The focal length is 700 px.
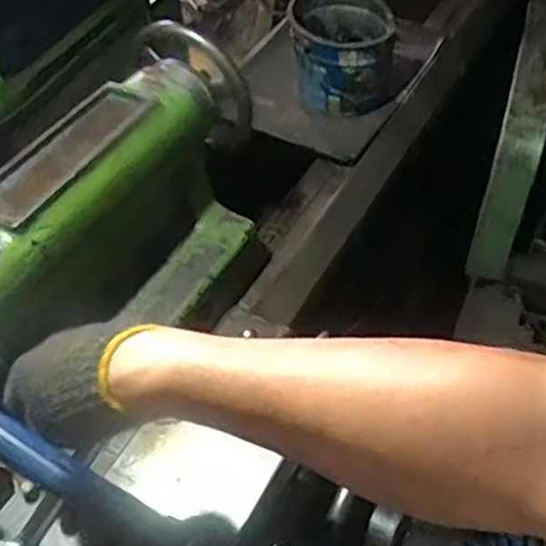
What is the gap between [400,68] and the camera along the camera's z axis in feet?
4.548

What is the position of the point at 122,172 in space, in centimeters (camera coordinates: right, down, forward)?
(-20.4, -13.6, 93.7)

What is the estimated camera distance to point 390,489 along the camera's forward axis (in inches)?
15.22

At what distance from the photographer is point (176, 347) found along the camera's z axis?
0.424 m

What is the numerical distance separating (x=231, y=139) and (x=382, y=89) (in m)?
0.381

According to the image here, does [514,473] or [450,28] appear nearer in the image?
[514,473]

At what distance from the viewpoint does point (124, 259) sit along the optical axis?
1002 millimetres

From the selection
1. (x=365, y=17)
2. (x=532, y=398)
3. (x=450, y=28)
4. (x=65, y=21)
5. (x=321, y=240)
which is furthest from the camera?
(x=65, y=21)

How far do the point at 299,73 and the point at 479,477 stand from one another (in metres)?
1.050

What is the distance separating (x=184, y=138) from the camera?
0.945 metres

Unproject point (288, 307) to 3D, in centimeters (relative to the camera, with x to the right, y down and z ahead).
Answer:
(2.2, 4.8, 97.5)

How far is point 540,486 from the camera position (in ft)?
1.134

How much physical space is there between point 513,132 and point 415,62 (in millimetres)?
275

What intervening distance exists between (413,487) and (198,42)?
2.225 ft

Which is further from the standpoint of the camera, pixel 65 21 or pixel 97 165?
pixel 65 21

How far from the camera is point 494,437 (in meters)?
0.352

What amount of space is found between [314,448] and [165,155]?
24.97 inches

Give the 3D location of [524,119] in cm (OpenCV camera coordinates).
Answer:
(46.5, -28.5, 128.6)

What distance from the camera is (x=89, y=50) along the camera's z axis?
2100 mm

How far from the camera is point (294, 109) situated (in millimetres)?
1335

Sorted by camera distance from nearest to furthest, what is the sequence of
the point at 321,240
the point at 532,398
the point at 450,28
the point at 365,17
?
the point at 532,398, the point at 321,240, the point at 365,17, the point at 450,28

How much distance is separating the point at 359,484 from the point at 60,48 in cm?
196.0

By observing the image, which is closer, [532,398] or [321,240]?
[532,398]
